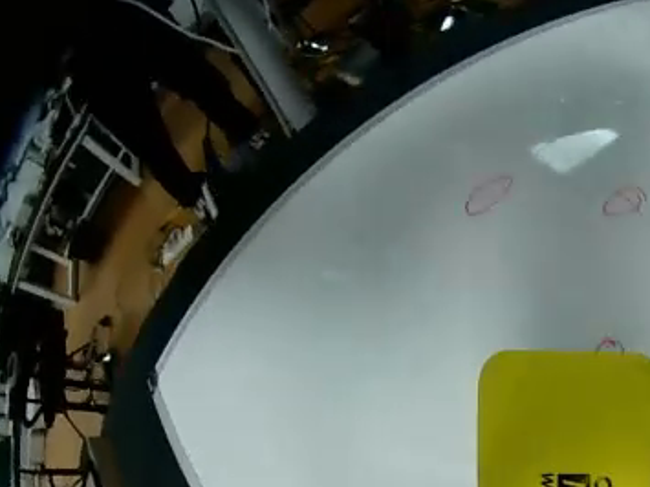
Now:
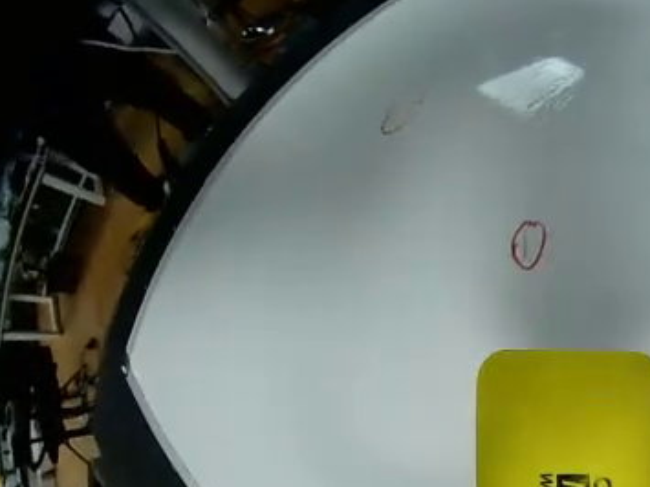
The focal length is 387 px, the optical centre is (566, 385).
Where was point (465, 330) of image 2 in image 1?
hidden
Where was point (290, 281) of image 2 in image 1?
[351, 349]
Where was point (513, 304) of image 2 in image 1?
hidden
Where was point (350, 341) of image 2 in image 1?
[413, 426]
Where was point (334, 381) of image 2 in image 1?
[391, 462]
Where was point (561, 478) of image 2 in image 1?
moved
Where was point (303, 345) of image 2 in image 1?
[360, 419]
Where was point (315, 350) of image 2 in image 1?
[374, 427]
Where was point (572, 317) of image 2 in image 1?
hidden
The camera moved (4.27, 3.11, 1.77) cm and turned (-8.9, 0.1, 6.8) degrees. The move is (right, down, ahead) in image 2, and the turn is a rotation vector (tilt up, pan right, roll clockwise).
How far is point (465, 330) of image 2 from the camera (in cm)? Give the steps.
In image 1: hidden, so can't triangulate
Estimated depth ≈ 23.3 cm
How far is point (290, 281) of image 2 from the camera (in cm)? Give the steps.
In image 1: (351, 349)
Lens distortion: too large to triangulate
Estimated depth ≈ 22.1 cm
